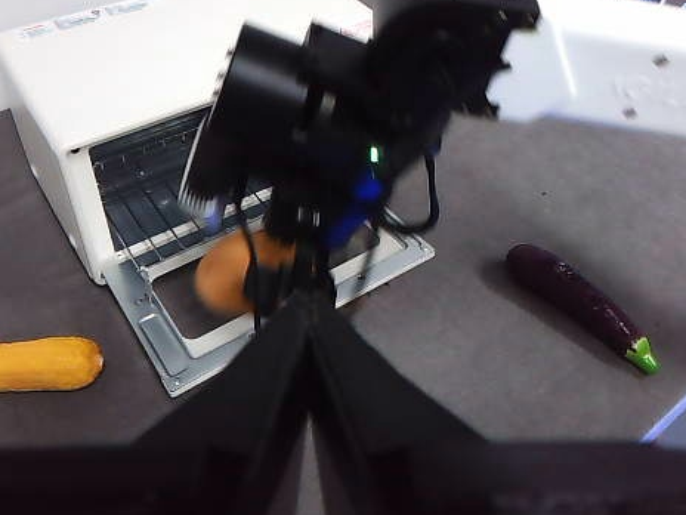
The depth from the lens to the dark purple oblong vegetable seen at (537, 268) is 67.4 cm.
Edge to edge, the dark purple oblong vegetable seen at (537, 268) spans 3.7 cm.
